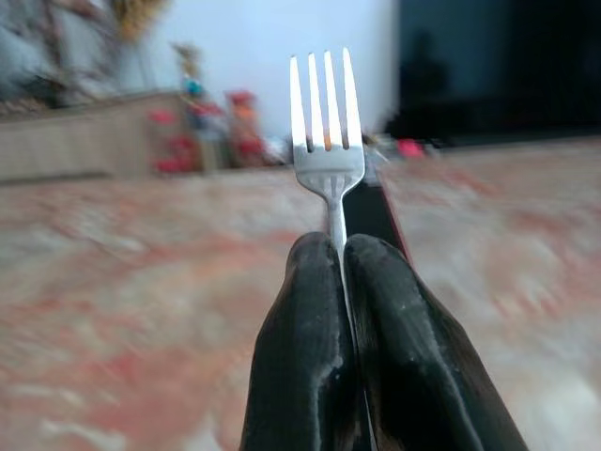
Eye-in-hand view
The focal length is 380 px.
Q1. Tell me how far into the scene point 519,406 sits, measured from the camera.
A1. Roughly 213 mm.

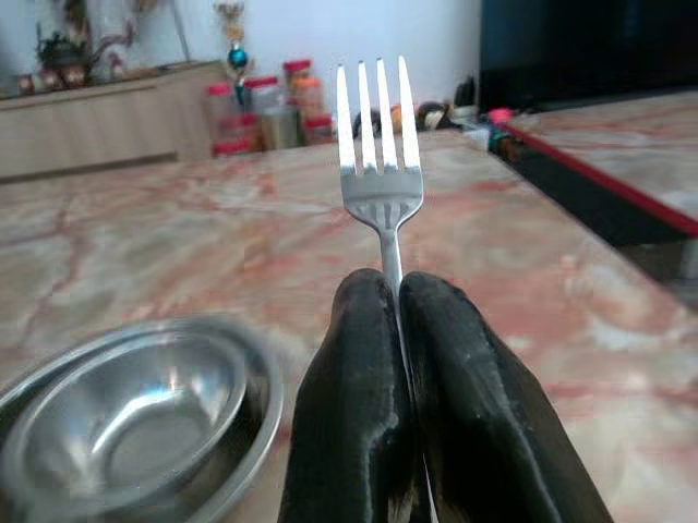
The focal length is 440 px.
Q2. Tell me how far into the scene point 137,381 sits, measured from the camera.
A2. Roughly 204 mm.

